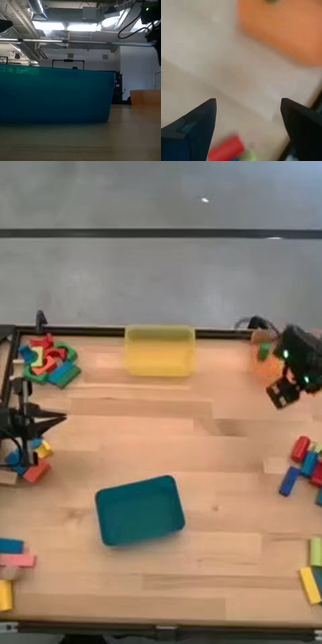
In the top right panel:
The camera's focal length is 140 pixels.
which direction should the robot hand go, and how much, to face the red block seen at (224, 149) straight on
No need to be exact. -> Left 3 centimeters / down 13 centimeters.
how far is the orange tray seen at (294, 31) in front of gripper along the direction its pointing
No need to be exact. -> 16 centimeters.
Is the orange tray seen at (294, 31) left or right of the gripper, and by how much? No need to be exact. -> Right 9 centimeters.
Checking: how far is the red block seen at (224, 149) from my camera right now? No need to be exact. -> 23 centimeters.
